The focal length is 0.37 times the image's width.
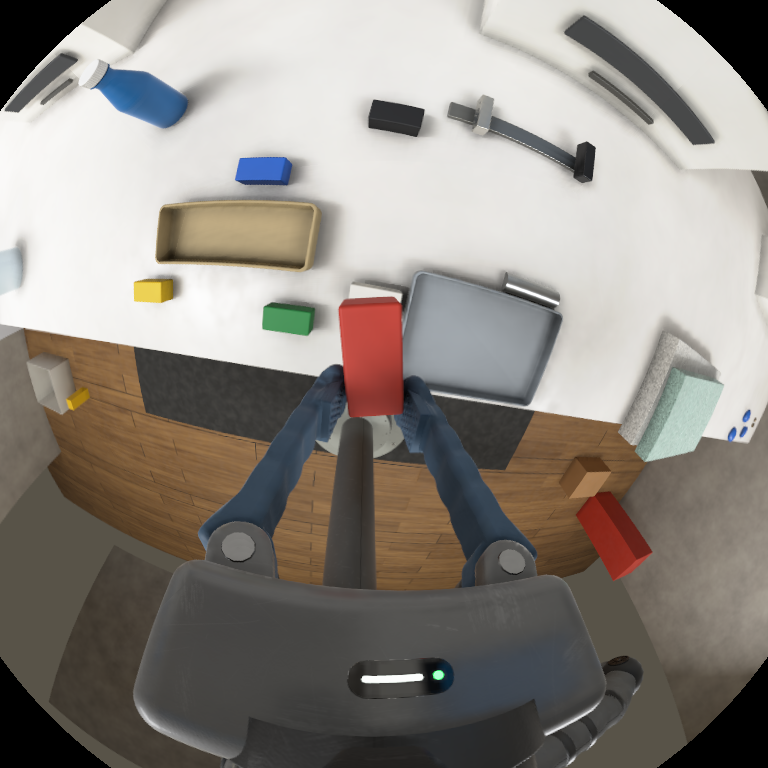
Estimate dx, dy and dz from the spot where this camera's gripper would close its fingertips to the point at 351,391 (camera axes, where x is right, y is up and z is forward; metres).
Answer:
(-0.009, 0.003, -0.032)

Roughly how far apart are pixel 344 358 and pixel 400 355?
2.7 cm

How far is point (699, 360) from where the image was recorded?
343mm

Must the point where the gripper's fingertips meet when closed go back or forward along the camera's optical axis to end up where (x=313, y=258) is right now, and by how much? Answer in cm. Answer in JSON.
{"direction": "forward", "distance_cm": 12.8}

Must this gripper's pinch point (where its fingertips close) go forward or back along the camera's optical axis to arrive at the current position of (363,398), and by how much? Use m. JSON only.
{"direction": "back", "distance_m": 0.030}

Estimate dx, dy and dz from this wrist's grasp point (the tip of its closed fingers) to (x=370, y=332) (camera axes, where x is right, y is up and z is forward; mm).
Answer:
(1, 31, -43)

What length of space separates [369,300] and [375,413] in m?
0.059

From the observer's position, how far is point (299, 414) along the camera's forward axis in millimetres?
123

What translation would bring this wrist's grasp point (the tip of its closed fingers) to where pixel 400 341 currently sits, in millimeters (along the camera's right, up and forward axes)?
(15, 27, -41)

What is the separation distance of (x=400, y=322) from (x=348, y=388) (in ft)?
0.139

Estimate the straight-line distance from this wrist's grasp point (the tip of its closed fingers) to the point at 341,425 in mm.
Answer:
1169

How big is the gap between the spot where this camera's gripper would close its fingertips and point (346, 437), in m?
1.027

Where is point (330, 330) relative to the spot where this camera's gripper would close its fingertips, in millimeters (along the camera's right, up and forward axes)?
(-61, 75, 179)

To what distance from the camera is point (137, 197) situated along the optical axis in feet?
0.787

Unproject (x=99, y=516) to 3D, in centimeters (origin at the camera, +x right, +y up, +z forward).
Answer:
(-371.1, -172.8, 205.6)

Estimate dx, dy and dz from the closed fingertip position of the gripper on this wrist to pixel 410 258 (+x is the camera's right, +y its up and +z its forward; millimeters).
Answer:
(39, 158, 143)

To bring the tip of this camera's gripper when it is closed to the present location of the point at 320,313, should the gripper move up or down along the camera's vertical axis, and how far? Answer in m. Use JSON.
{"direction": "up", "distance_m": 0.095}

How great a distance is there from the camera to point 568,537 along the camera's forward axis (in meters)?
2.279

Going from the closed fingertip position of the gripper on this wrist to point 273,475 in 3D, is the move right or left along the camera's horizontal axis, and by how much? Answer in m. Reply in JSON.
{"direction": "left", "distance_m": 0.030}

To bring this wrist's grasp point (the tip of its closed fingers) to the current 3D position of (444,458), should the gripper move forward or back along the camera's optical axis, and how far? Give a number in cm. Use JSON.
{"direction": "back", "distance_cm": 5.6}
